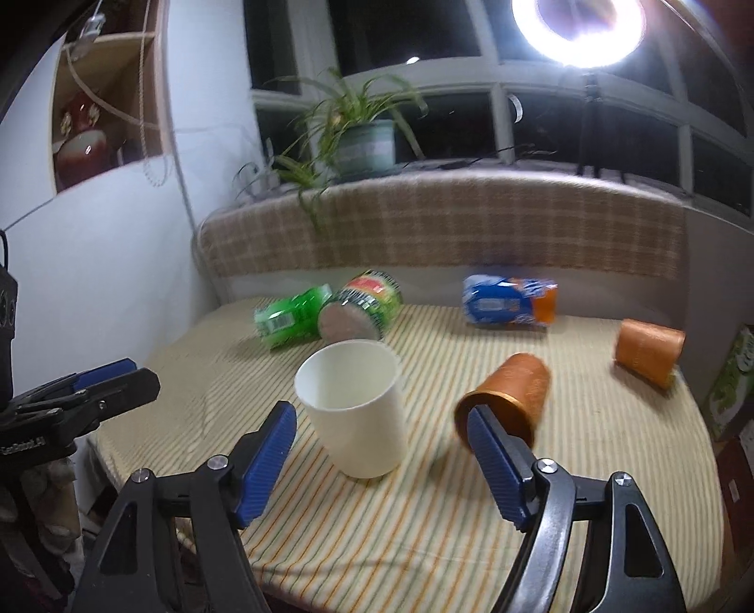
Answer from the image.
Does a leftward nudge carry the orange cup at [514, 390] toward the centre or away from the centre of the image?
toward the centre
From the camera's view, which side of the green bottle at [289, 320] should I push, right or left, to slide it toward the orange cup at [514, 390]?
left
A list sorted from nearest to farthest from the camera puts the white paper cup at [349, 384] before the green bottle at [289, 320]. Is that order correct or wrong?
correct
